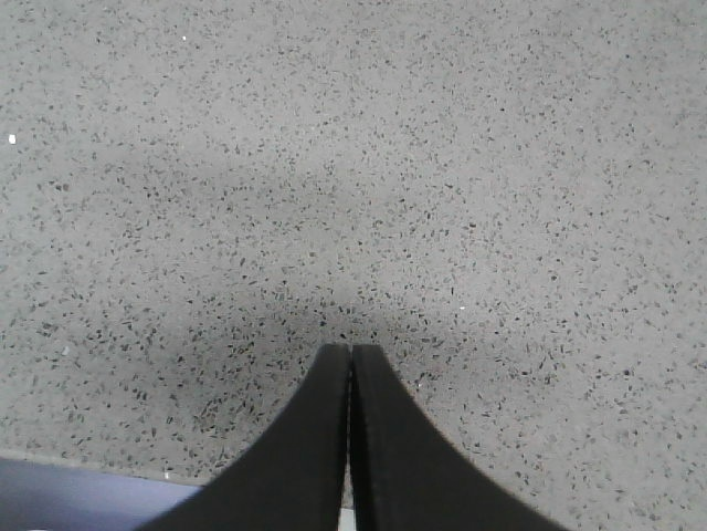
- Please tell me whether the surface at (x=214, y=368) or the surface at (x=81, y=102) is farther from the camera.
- the surface at (x=81, y=102)
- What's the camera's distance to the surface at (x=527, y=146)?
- about 28.6 centimeters
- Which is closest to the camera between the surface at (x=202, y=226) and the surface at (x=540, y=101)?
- the surface at (x=202, y=226)
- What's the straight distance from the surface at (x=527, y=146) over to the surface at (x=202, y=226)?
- about 17.1 centimeters
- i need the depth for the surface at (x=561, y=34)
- about 32.0 centimeters
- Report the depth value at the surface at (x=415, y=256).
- about 25.6 centimeters
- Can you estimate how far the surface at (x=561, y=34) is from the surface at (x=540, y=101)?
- about 5.2 centimeters
